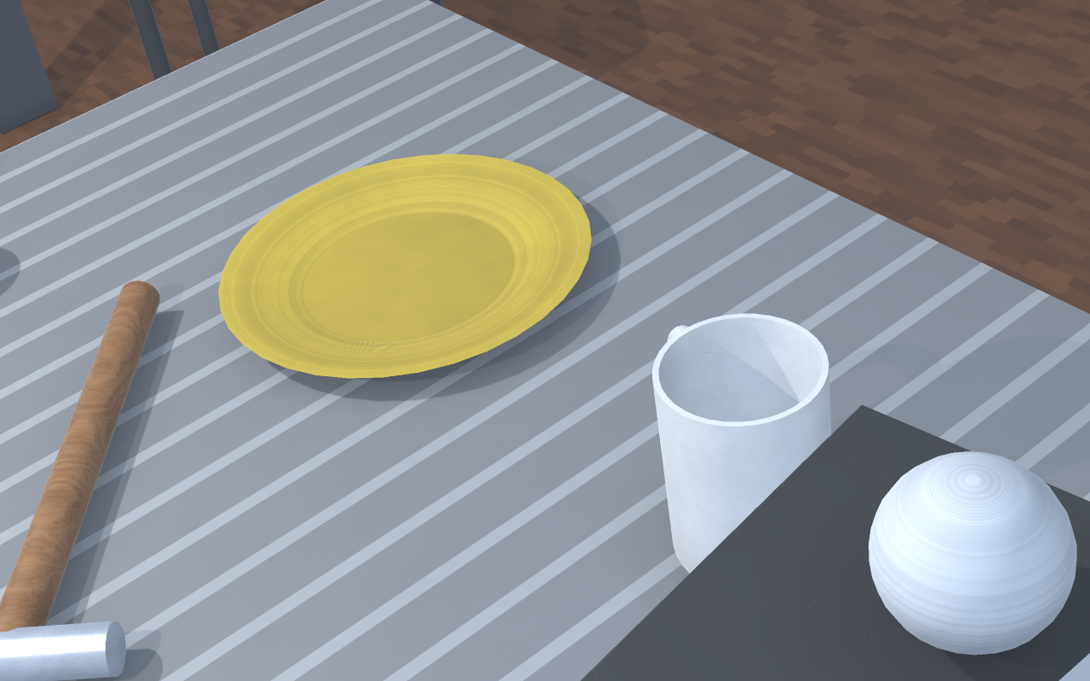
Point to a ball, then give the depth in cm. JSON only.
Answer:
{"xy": [972, 553], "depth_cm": 43.6}

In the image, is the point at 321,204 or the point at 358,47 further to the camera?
the point at 358,47

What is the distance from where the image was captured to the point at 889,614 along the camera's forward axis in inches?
19.17

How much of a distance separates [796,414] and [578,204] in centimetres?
34.6

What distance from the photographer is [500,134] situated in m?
1.150

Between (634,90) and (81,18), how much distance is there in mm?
1149

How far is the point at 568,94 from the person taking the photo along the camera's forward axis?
118.2 centimetres

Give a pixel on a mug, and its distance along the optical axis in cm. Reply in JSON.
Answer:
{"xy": [735, 389], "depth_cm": 80.7}

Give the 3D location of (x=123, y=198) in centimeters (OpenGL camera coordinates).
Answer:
(-29.6, 9.9, -115.2)

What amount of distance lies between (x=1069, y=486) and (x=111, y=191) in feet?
2.256

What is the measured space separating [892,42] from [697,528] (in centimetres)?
198.7

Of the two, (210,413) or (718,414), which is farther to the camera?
(210,413)

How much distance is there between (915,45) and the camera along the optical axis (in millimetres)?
2602

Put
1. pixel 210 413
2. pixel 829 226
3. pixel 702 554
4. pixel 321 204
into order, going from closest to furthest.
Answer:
pixel 702 554, pixel 210 413, pixel 829 226, pixel 321 204

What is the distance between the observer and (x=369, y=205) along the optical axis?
1085 mm

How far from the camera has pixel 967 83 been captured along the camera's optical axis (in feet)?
8.173

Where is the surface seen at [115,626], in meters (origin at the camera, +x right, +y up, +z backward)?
(-0.209, -0.139, -0.799)

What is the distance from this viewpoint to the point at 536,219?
1.042m

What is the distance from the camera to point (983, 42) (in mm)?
2581
